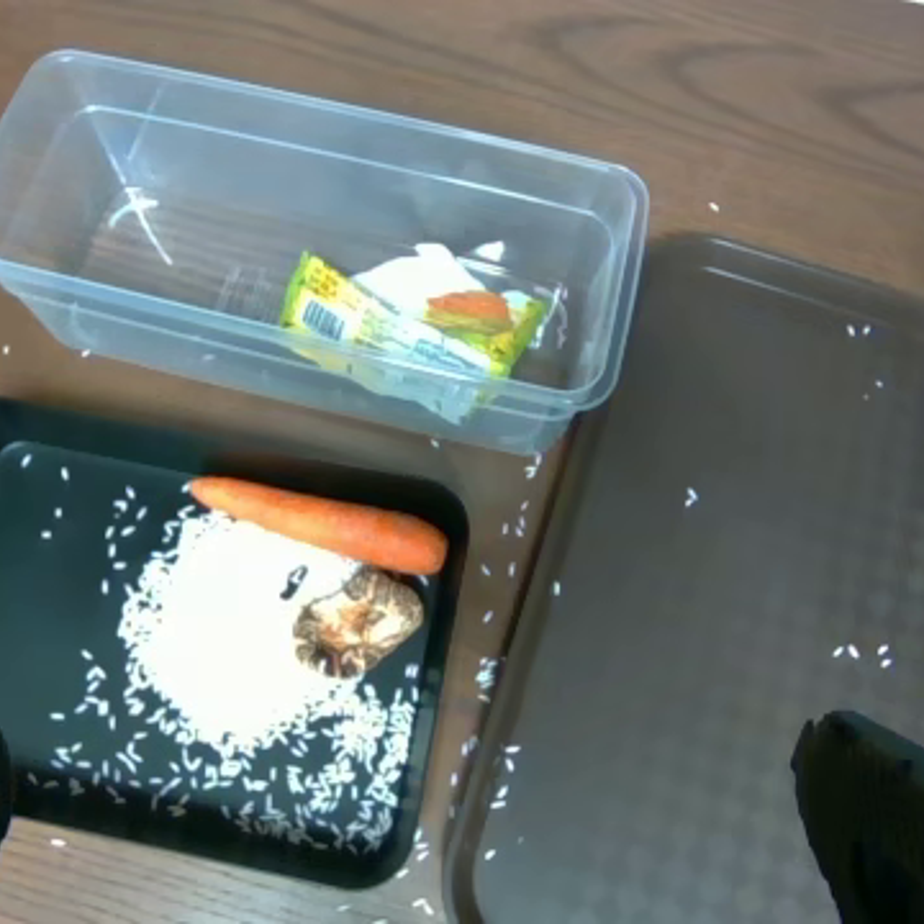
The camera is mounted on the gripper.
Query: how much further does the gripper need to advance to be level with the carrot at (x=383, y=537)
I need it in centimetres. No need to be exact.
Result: 28 centimetres
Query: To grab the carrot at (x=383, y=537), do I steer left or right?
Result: Left
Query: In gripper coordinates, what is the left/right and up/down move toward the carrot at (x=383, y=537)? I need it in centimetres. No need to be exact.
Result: 1 centimetre to the left, 14 centimetres down
